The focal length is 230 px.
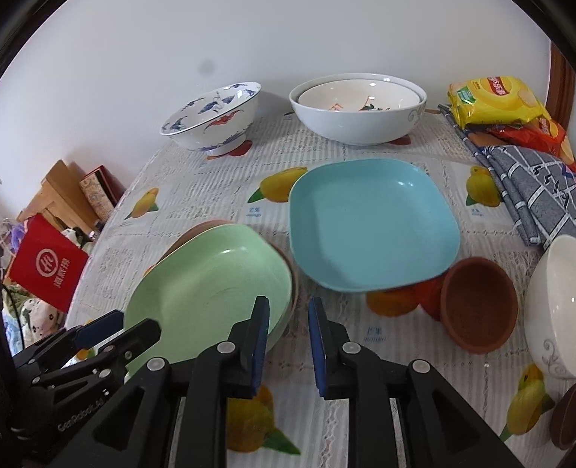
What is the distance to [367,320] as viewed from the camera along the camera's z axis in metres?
0.16

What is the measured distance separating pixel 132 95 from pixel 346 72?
48.9 centimetres

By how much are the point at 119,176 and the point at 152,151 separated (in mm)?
205

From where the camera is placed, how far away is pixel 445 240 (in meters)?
0.16

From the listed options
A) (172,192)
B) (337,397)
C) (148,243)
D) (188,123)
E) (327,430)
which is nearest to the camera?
(337,397)

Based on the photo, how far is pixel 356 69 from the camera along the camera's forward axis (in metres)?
0.33

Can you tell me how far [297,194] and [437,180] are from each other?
0.547 ft

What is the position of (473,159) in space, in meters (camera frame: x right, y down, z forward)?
(0.261, -0.110, 0.234)

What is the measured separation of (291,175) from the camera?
26.6 centimetres

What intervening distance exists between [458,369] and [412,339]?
0.05 m

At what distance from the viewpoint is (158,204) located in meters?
0.32

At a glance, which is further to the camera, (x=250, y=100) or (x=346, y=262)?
(x=250, y=100)

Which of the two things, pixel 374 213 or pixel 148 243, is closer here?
pixel 374 213

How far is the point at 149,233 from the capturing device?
0.919ft

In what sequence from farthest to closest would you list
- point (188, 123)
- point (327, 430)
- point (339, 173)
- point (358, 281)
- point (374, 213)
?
point (188, 123) → point (339, 173) → point (374, 213) → point (358, 281) → point (327, 430)

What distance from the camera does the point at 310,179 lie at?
23.0 centimetres

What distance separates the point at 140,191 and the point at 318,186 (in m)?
0.34

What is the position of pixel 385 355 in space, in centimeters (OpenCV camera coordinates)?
(7.1, 8.7, 13.9)

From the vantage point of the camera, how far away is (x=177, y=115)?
0.36 meters

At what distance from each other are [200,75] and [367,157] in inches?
14.69

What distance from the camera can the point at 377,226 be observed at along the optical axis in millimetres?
204

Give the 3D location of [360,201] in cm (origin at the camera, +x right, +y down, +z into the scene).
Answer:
(7.3, -3.3, 22.5)

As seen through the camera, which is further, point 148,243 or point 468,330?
point 148,243
